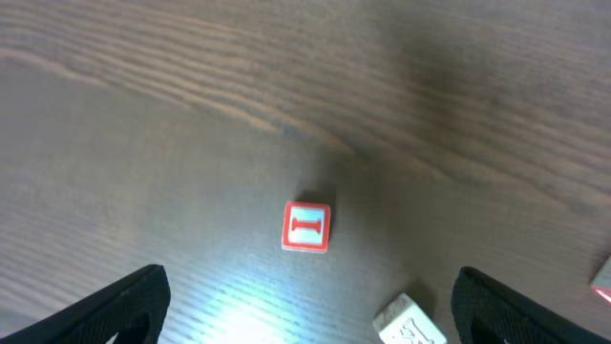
Question: Is the gripper pointing at the block near column 306, row 215 tightly enough, meaning within 2.3 centimeters?
Answer: No.

Question: how far is the block near column 306, row 215 in front of gripper along the direction its pointing
In centimeters, please. Roughly is fine. Number only.
Answer: 10

